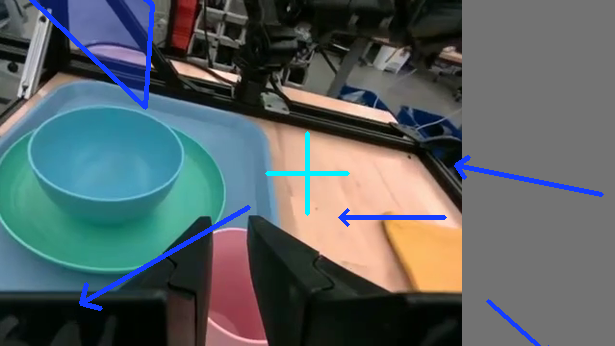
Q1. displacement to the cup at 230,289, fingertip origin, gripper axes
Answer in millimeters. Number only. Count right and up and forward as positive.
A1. 17, -129, 117

